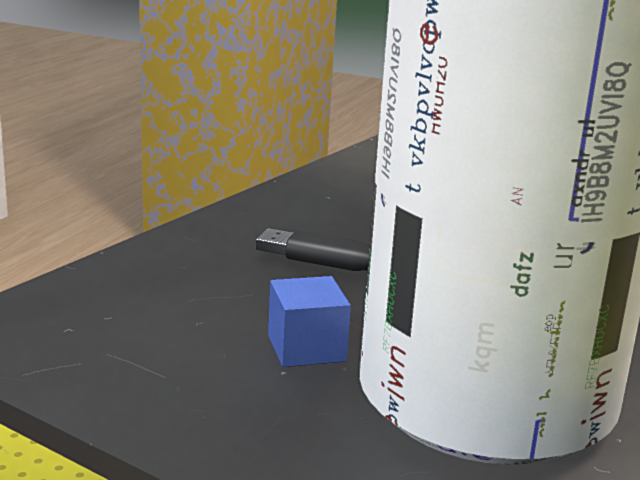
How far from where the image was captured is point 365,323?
27.0 cm

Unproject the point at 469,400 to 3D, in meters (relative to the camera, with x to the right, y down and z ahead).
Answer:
(0.037, 0.040, 0.243)

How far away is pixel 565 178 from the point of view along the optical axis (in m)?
0.218

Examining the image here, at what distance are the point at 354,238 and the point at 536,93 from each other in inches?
7.25

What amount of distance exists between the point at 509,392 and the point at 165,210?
263.0 centimetres

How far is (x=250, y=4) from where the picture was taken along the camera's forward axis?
2.522 metres

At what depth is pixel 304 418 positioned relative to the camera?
0.884ft

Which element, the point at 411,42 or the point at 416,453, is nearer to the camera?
the point at 411,42

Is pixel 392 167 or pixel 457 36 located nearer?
pixel 457 36

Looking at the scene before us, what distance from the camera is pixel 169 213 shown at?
2819 millimetres

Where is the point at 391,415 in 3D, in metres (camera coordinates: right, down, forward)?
(0.019, 0.046, 0.259)

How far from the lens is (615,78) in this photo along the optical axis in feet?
0.692

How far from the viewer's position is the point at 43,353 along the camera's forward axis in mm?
294

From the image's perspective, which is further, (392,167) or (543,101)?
(392,167)

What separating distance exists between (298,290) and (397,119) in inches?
3.14

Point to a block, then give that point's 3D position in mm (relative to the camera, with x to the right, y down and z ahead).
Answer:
(308, 321), at (-3, 24, 290)

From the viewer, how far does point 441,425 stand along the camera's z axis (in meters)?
0.248

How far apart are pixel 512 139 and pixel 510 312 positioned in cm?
4.2
